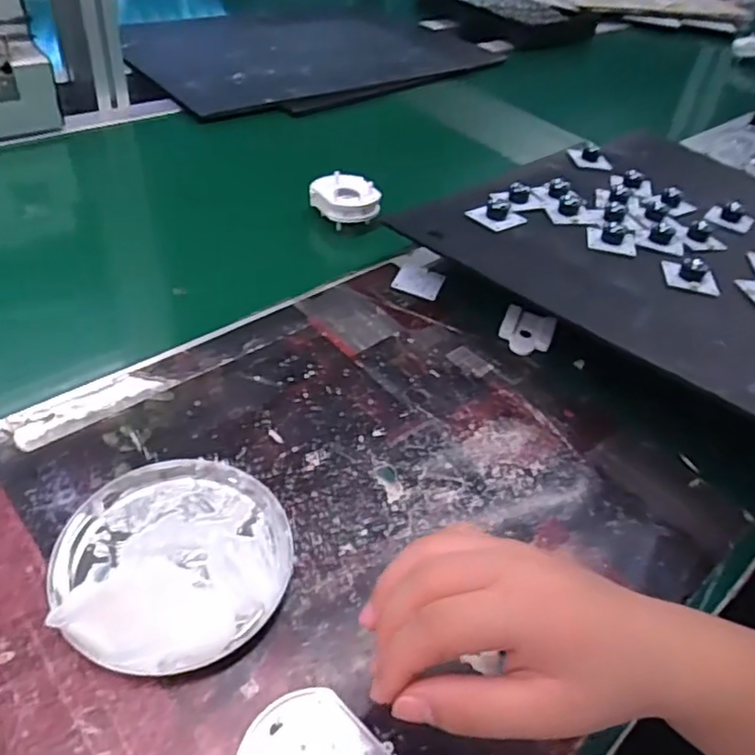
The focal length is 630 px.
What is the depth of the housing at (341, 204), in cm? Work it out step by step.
Opposite edges: (308, 196), (382, 196)
Physical size ≈ 7.6 cm
Size in pixels = 382 − 308 = 74 px
Distance = focal length × physical size / size in pixels = 630 × 7.6 / 74 = 64.7 cm
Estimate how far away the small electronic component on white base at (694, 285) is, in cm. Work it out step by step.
Opposite edges: (661, 261), (719, 295)
Physical size ≈ 5.7 cm
Size in pixels = √((719 − 661)² + (295 − 261)²) = 67 px
Distance = focal length × physical size / size in pixels = 630 × 5.7 / 67 = 53.6 cm
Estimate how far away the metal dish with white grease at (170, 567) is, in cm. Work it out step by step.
Opposite edges: (47, 564), (294, 564)
Physical size ≈ 14.0 cm
Size in pixels = 294 − 47 = 247 px
Distance = focal length × physical size / size in pixels = 630 × 14.0 / 247 = 35.7 cm
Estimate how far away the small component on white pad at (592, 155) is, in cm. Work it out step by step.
Opposite edges: (566, 151), (612, 169)
Physical size ≈ 5.8 cm
Size in pixels = √((612 − 566)² + (169 − 151)²) = 49 px
Distance = focal length × physical size / size in pixels = 630 × 5.8 / 49 = 74.6 cm
